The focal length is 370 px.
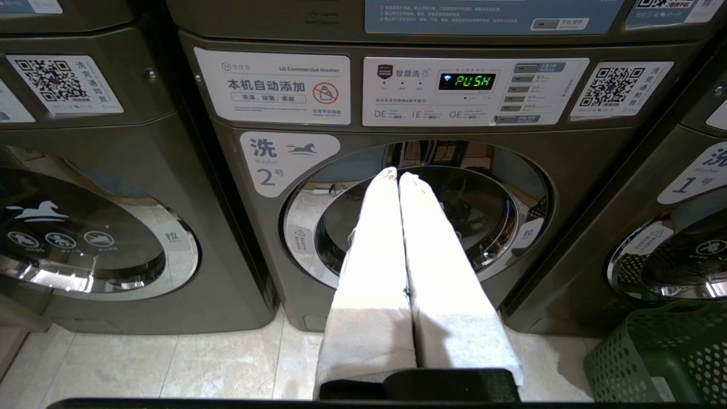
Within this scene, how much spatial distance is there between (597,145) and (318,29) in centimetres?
46.2

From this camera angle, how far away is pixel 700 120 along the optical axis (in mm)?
542

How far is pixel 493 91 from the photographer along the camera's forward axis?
18.98 inches

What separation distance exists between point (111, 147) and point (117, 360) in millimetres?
891

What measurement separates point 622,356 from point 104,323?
144.2cm

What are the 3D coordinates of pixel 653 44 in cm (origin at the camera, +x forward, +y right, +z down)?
(44.9, 35.2, -19.9)

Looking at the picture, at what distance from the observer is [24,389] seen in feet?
3.59

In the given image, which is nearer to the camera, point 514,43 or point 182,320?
point 514,43

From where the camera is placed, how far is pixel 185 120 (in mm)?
572

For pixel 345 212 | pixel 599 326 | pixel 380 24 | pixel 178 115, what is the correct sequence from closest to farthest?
pixel 380 24
pixel 178 115
pixel 345 212
pixel 599 326

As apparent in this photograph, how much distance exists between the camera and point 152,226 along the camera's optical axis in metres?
0.72

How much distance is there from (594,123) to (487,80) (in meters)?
0.20

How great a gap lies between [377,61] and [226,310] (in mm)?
872

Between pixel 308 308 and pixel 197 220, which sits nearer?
pixel 197 220

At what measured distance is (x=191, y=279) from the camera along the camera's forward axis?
35.37 inches

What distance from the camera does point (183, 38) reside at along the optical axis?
44.6 centimetres

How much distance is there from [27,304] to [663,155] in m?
1.51

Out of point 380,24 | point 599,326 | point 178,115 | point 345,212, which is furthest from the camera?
point 599,326

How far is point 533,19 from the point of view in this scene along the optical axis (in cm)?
40.8

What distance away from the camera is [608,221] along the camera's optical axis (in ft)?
2.44

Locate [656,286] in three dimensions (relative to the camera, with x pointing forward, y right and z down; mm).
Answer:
(887, 706, 189)

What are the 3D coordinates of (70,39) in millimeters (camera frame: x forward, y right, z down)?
(431, -342, -196)

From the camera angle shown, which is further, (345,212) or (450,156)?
(345,212)
